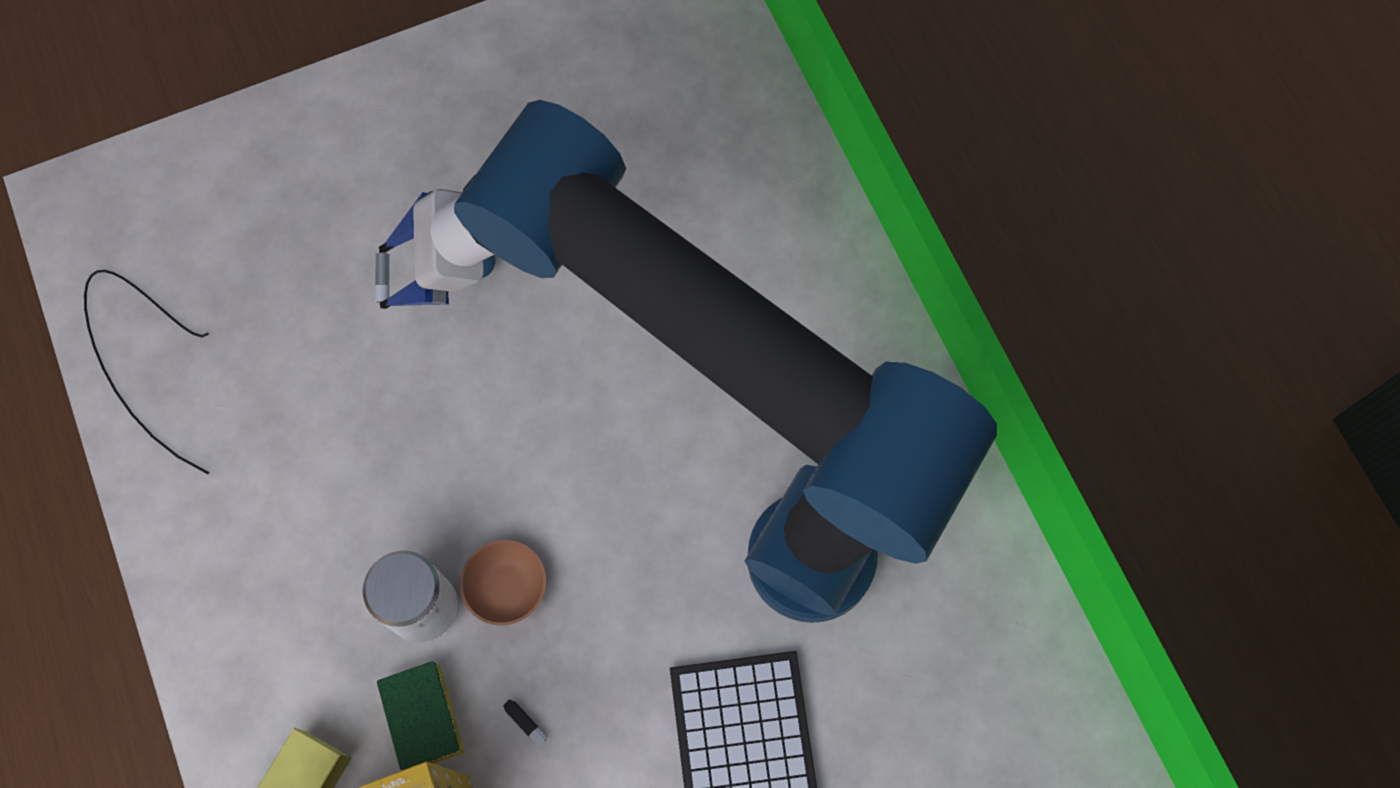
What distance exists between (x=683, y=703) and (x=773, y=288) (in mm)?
467

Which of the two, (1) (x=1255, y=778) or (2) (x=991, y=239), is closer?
(1) (x=1255, y=778)

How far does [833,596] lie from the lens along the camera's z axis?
1296 millimetres

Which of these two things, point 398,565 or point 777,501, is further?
point 777,501

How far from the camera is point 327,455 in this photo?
1.47 m

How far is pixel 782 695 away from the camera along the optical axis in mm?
1370

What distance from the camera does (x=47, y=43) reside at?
2442 millimetres

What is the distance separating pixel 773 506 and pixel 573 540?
0.21 metres

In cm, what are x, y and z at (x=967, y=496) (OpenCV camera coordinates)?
(28.4, 10.9, 145.1)

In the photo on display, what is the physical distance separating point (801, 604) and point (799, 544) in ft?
0.47

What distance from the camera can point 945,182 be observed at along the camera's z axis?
2340 mm

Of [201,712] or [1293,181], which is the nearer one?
[201,712]

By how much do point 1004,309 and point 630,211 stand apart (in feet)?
4.27

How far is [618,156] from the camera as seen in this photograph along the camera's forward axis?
113.8 centimetres

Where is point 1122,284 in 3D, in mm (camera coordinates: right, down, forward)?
(703, -182, 2277)

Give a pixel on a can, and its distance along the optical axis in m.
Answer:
(410, 596), 1.311 m

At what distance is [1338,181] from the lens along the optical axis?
233.5 cm

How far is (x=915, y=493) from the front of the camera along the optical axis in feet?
3.11
